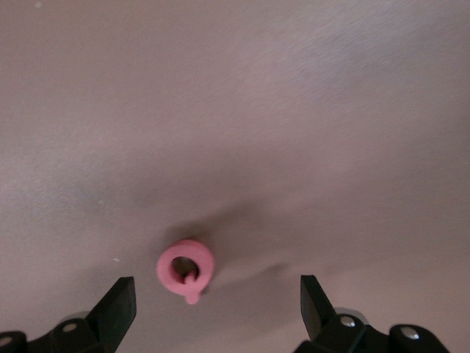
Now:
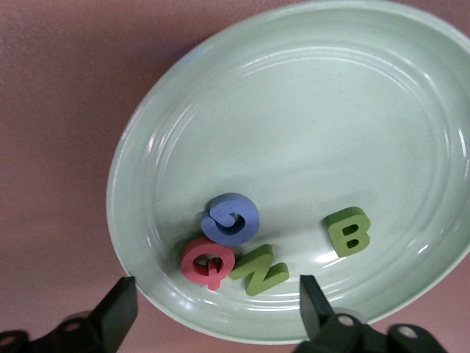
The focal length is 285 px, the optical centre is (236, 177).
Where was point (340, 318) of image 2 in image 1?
on the gripper
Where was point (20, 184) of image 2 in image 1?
[421, 117]
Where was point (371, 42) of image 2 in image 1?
out of view
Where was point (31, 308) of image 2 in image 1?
[398, 286]
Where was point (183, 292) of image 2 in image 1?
out of view
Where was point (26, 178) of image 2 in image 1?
[428, 108]
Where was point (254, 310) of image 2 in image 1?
out of view
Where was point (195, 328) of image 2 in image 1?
out of view
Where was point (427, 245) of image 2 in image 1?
out of view
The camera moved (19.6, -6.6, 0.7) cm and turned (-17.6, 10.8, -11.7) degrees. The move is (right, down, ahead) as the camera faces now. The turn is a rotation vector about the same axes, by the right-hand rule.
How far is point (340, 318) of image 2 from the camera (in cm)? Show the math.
Same point in image 1: it moves with the camera, so can't triangulate
Estimated depth: about 10.6 cm
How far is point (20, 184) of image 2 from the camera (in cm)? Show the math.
Same point in image 1: (421, 117)
Lens distortion: small
With the camera's turn undone = (421, 117) rotated by (17.6, -10.8, 11.7) degrees = (382, 64)
Parallax in x = 382 - 20 = 362 px
Pixels from centre = 382 - 236 = 146 px
Depth = (focal length * move right - pixels from centre * move ahead) / parallax = (285 * 19.6 - 146 * 0.7) / 362 = (5586 - 102.2) / 362 = 5483.8 / 362 = 15.1 cm
